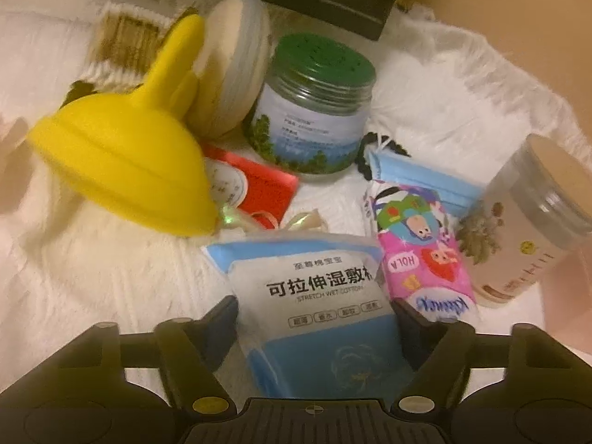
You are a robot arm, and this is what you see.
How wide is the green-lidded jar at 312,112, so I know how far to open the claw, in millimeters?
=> 67 millimeters
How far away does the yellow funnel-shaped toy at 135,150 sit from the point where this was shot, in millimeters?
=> 127 millimeters
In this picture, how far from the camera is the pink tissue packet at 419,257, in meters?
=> 0.195 meters
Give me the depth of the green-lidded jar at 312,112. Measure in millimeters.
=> 193 millimeters
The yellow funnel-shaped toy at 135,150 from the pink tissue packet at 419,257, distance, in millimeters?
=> 159 millimeters
